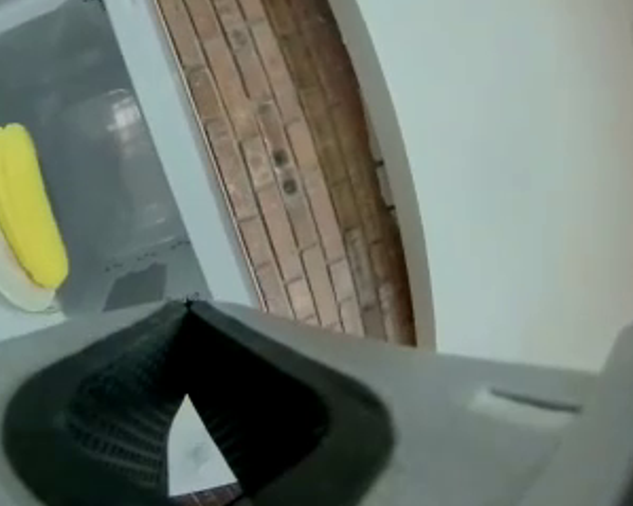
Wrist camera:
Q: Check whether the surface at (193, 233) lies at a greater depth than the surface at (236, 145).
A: no
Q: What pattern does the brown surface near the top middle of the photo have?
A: A brick or wood-strip pattern
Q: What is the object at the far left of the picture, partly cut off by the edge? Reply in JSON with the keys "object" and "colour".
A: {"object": "toy corn cob", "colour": "yellow"}
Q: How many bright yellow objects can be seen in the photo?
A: There is one bright yellow object.
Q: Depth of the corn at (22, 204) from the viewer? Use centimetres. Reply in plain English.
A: The depth is 18.5 cm.
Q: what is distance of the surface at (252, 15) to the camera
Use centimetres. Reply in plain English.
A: About 56.4 cm from the camera.
